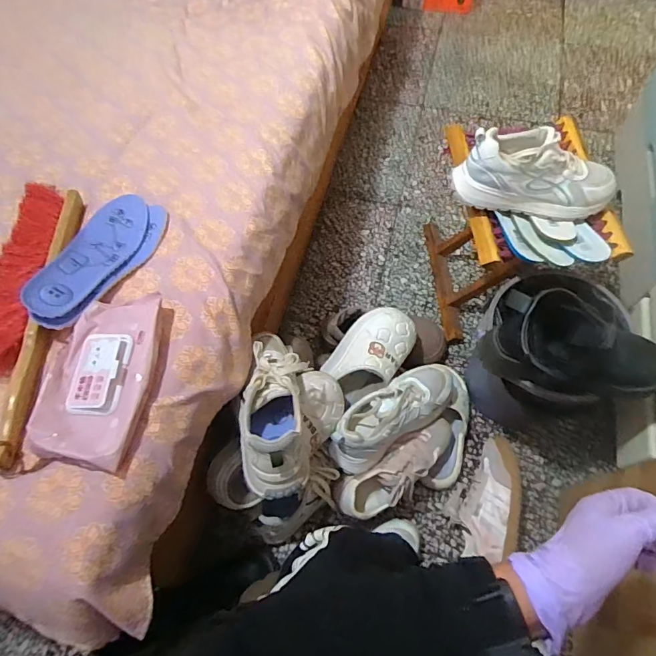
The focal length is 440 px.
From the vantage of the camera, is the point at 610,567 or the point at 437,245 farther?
the point at 437,245

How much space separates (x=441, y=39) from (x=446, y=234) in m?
0.85

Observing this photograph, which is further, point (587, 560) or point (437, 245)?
point (437, 245)

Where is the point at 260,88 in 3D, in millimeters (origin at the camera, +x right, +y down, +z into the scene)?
(-120, -429, 791)

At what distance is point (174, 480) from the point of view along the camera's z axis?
0.55m

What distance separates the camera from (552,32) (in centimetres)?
150.6

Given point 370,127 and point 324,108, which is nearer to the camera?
point 324,108

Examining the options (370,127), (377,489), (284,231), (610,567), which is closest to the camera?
(610,567)

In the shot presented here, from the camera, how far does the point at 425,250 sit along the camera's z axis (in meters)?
1.09

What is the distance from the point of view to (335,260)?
109.7 centimetres

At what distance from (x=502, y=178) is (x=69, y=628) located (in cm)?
81.8

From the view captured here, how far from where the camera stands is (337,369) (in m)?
0.80

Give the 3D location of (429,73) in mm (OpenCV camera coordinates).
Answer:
(325, -816, 1421)

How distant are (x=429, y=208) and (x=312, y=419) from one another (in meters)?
0.70

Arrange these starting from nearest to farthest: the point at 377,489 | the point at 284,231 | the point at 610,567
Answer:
the point at 610,567 → the point at 284,231 → the point at 377,489

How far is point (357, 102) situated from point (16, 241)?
1.08m

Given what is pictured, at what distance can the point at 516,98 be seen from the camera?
1349mm

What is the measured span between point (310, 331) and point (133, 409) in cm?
54.4

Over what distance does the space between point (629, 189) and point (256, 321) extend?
0.94m

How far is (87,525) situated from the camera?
47.7 cm

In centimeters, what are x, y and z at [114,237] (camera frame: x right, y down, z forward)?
(-31.4, -13.3, 65.0)

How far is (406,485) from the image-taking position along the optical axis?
745mm

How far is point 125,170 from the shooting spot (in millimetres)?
726
